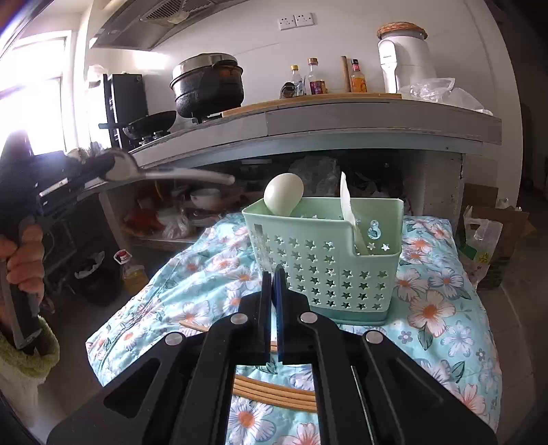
- farther object (point x=260, y=235 | point x=197, y=73): point x=197, y=73
- 3D dist point x=241, y=294 to point x=257, y=174 (meters): 0.712
- depth to point x=241, y=294 (meters): 0.313
- measured distance point x=161, y=153 to point x=189, y=89 (meters): 0.248
- depth at point x=189, y=89 (meters): 0.569
- depth reading for point x=257, y=174 (meters): 0.937
